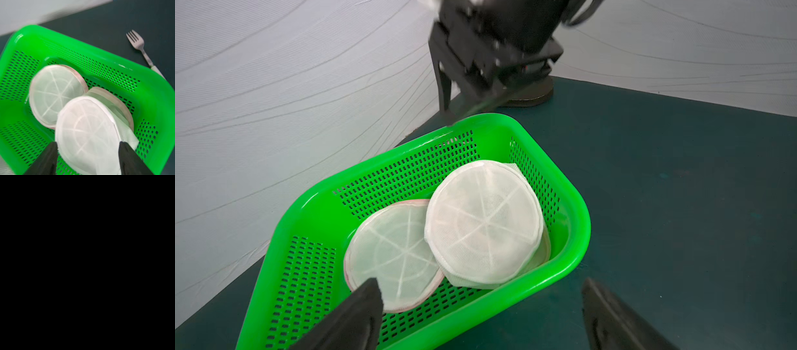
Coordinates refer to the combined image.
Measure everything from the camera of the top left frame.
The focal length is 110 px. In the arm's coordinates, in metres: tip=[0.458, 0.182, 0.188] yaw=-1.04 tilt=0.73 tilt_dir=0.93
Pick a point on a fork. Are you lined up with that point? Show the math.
Fork: at (140, 46)
Where the gripper would land if it went straight down: (107, 129)
Gap right in the image ~ 0.074 m
Gap up in the image ~ 0.169 m
Image right, in the arm's axes = (cos(yaw), sin(yaw)) = (cos(-1.04), sin(-1.04)) = (0.506, -0.862)
Image up, in the arm's axes = (-sin(yaw), cos(yaw)) = (0.862, 0.506)
Move = gap right * image right + gap up * image up = 0.074 * (0.506, -0.862) + 0.169 * (0.862, 0.506) = (0.183, 0.022) m
Target = tip + move = (0.458, 0.182) + (0.183, 0.022) = (0.641, 0.204) m
Distance to move = sqrt(0.183**2 + 0.022**2) = 0.184 m
Lined up (within 0.02 m)? 0.184 >= 0.02, so no
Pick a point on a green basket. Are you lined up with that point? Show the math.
Green basket: at (161, 96)
Where the gripper would land if it went straight down: (107, 129)
Gap right in the image ~ 0.086 m
Gap up in the image ~ 0.050 m
Image right, in the arm's axes = (cos(yaw), sin(yaw)) = (cos(-1.04), sin(-1.04)) = (0.506, -0.862)
Image up, in the arm's axes = (-sin(yaw), cos(yaw)) = (0.862, 0.506)
Move = gap right * image right + gap up * image up = 0.086 * (0.506, -0.862) + 0.050 * (0.862, 0.506) = (0.087, -0.049) m
Target = tip + move = (0.458, 0.182) + (0.087, -0.049) = (0.545, 0.133) m
Distance to move = sqrt(0.087**2 + (-0.049)**2) = 0.100 m
Lined up (within 0.02 m)? 0.100 >= 0.02, so no
